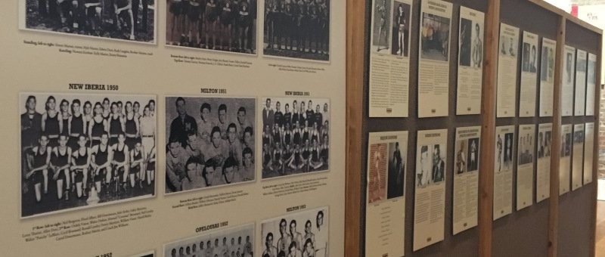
the black and white team photograph at (x=85, y=150) vs the spot at (x=303, y=132) closest - The black and white team photograph at (x=85, y=150).
distance from the spot at (x=303, y=132) to the black and white team photograph at (x=85, y=150) - 0.72 m.
depth at the spot at (x=268, y=70) - 2.33 m.
depth to the spot at (x=170, y=50) - 2.05 m.
estimated depth of the spot at (x=355, y=18) - 2.59 m.
measured distance the spot at (x=268, y=70) to the spot at (x=170, y=50) - 0.35 m.
